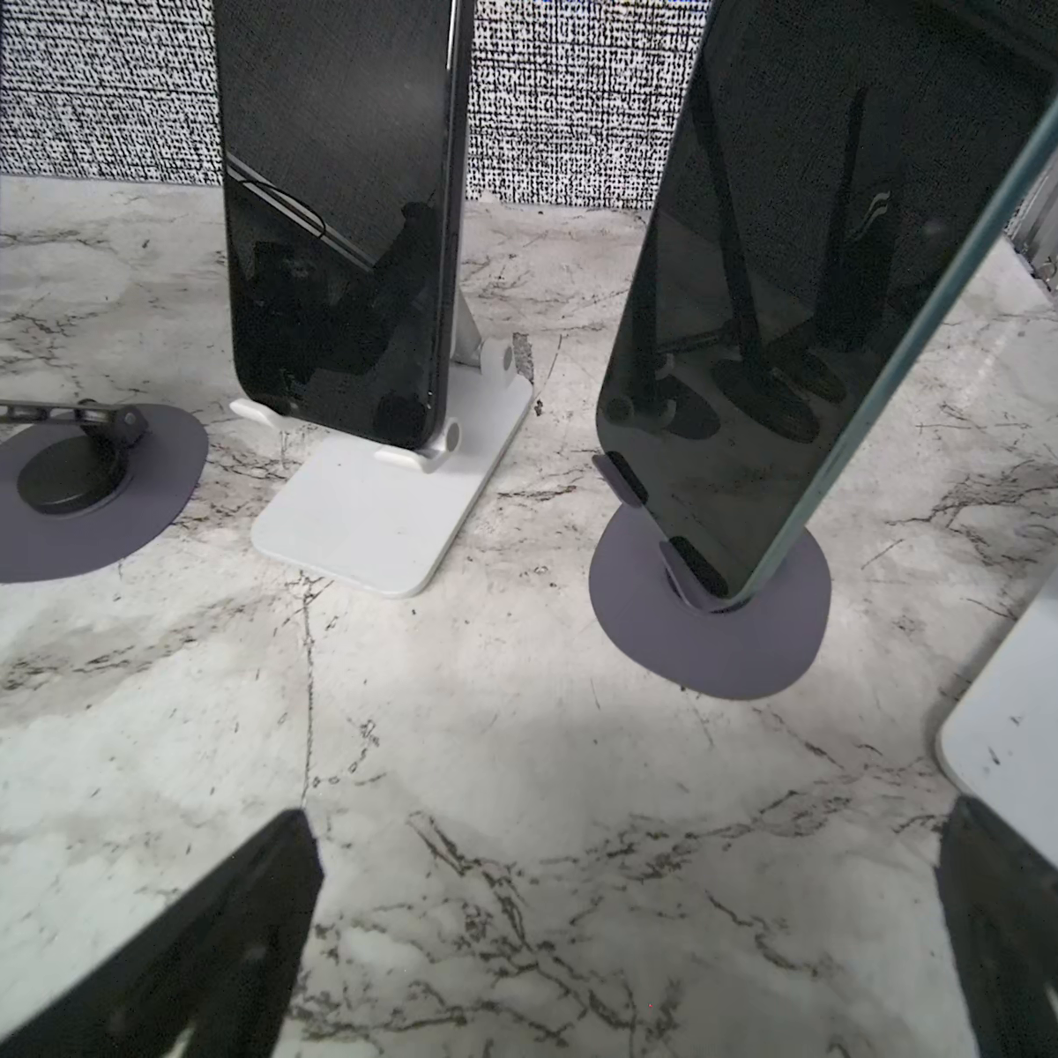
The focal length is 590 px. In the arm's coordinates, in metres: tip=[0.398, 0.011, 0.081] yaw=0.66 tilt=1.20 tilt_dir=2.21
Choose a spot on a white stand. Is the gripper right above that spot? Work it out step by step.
White stand: at (374, 512)
Spot straight below the gripper: (588, 925)
Gap right in the picture ≈ -0.077 m
Gap up in the picture ≈ 0.114 m
Picture right, in the arm's axes = (cos(yaw), sin(yaw)) = (cos(0.66), sin(0.66)) = (0.790, 0.613)
Picture up, in the arm's axes = (-sin(yaw), cos(yaw)) = (-0.613, 0.790)
Move = gap right * picture right + gap up * picture up = -0.077 * (0.790, 0.613) + 0.114 * (-0.613, 0.790) = (-0.131, 0.043) m
New position = tip + move = (0.398, 0.011) + (-0.131, 0.043) = (0.267, 0.054) m
Length of the move = sqrt((-0.131)^2 + 0.043^2) = 0.138 m
Lined up (within 0.02 m)? 0.138 >= 0.02, so no
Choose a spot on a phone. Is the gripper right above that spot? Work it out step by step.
Phone: at (794, 320)
Spot straight below the gripper: (588, 925)
Gap right in the picture ≈ 0.036 m
Gap up in the picture ≈ 0.074 m
Picture right, in the arm's axes = (cos(yaw), sin(yaw)) = (cos(0.66), sin(0.66)) = (0.790, 0.613)
Picture up, in the arm's axes = (-sin(yaw), cos(yaw)) = (-0.613, 0.790)
Move = gap right * picture right + gap up * picture up = 0.036 * (0.790, 0.613) + 0.074 * (-0.613, 0.790) = (-0.017, 0.081) m
New position = tip + move = (0.398, 0.011) + (-0.017, 0.081) = (0.381, 0.092) m
Length of the move = sqrt((-0.017)^2 + 0.081^2) = 0.083 m
Lined up (within 0.02 m)? 0.083 >= 0.02, so no
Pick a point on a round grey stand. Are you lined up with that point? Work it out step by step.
Round grey stand: at (711, 631)
Spot straight below the gripper: (588, 925)
Gap right in the picture ≈ 0.040 m
Gap up in the picture ≈ 0.076 m
Picture right, in the arm's axes = (cos(yaw), sin(yaw)) = (cos(0.66), sin(0.66)) = (0.790, 0.613)
Picture up, in the arm's axes = (-sin(yaw), cos(yaw)) = (-0.613, 0.790)
Move = gap right * picture right + gap up * picture up = 0.040 * (0.790, 0.613) + 0.076 * (-0.613, 0.790) = (-0.015, 0.085) m
New position = tip + move = (0.398, 0.011) + (-0.015, 0.085) = (0.383, 0.096) m
Length of the move = sqrt((-0.015)^2 + 0.085^2) = 0.086 m
Lined up (within 0.02 m)? 0.086 >= 0.02, so no
